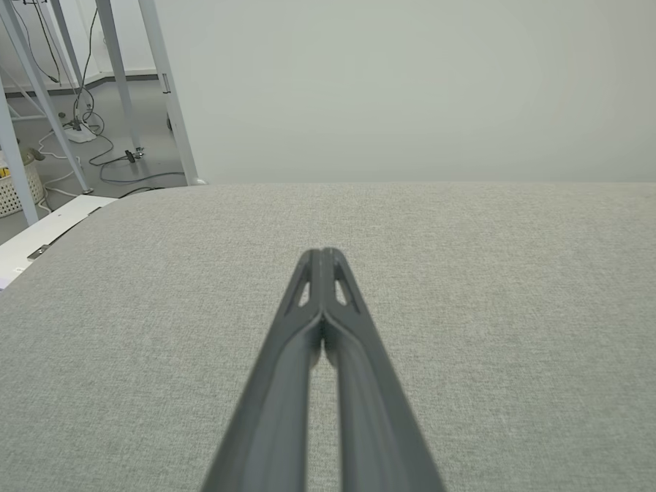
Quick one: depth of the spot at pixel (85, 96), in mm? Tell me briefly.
It's about 1988 millimeters away.
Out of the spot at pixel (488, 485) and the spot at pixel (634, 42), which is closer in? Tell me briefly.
The spot at pixel (488, 485) is closer.
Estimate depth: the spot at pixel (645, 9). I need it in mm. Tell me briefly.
499 millimeters.
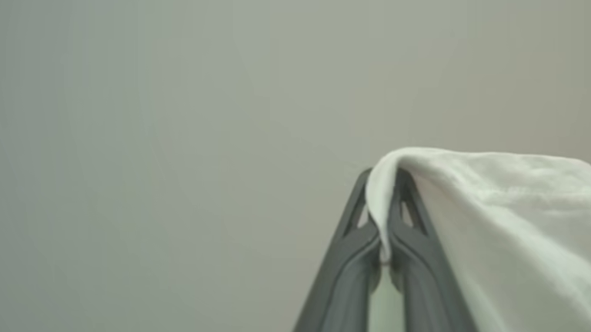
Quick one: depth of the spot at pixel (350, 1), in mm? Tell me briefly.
It's about 336 millimeters away.
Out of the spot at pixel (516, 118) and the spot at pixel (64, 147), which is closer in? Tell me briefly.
The spot at pixel (516, 118) is closer.
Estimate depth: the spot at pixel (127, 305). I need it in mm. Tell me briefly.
407 millimeters.
